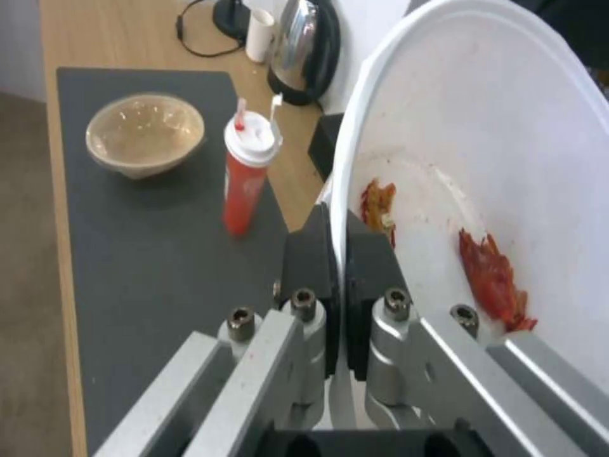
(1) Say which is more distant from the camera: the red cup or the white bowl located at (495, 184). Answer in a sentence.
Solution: The red cup is farther.
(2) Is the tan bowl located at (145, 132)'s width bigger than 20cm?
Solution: No.
